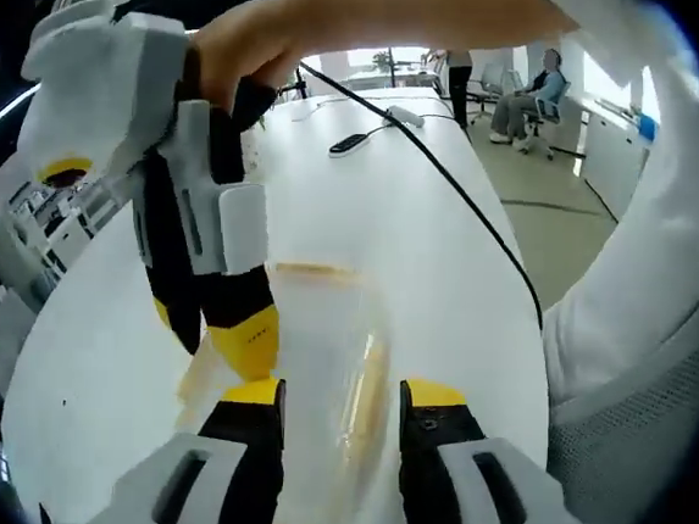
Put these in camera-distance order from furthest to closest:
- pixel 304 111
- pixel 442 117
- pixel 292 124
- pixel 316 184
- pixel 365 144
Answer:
pixel 304 111
pixel 292 124
pixel 442 117
pixel 365 144
pixel 316 184

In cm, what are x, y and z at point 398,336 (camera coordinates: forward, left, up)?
(21.3, -4.2, -6.4)

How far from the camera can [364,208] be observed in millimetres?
361

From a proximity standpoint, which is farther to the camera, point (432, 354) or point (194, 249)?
point (432, 354)

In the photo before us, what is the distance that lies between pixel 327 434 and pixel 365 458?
3.4 cm

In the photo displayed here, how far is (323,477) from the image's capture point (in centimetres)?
13.6

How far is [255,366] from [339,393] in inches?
4.21

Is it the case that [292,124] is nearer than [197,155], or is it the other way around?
[197,155]

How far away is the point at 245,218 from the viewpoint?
0.082 metres

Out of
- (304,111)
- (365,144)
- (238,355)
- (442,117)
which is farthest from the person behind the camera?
(304,111)

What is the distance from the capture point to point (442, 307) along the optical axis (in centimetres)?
22.5

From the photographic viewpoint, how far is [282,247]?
33.0cm

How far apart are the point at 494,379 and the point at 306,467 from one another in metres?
0.158

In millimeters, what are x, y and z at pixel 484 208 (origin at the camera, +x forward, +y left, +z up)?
(318, -188, 73)

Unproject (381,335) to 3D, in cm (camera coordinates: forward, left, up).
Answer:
(21.7, -2.8, -6.4)

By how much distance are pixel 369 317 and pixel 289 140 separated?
0.671 metres

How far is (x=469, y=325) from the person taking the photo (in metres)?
0.205

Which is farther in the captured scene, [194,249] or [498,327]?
[498,327]

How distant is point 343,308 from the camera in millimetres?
244

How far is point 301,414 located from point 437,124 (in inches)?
28.52

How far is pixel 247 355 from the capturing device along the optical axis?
0.098 meters

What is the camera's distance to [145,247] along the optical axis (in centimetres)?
11.3

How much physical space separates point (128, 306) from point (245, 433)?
0.413 metres
